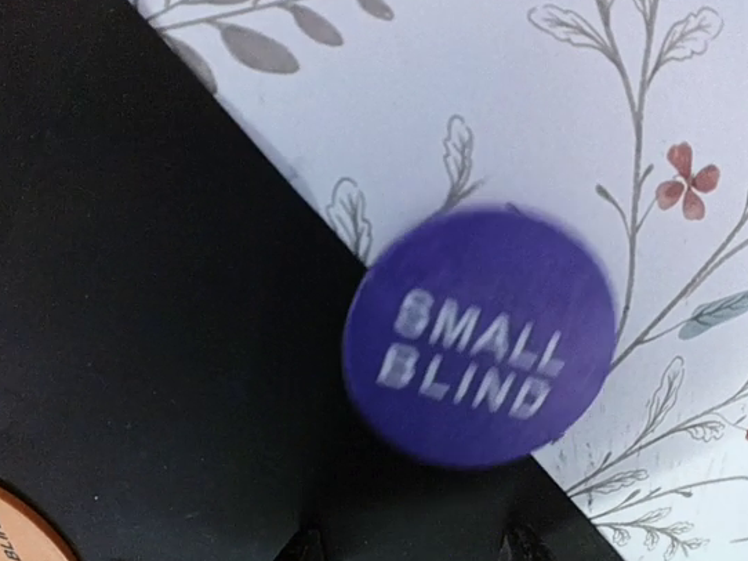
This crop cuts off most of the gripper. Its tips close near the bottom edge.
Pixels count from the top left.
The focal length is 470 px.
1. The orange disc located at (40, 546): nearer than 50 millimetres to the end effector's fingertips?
nope
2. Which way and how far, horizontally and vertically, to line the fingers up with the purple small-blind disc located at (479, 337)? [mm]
right by 10 millimetres / up by 51 millimetres
